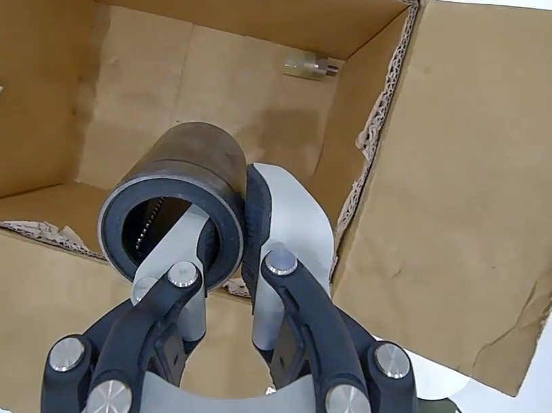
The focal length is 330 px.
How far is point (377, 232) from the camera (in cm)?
22.1
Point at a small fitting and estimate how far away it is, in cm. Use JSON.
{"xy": [308, 65], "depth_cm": 34.1}
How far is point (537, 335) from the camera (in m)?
0.17
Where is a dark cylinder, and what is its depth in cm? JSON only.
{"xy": [186, 169], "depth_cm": 11.0}
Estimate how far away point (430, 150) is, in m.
0.21
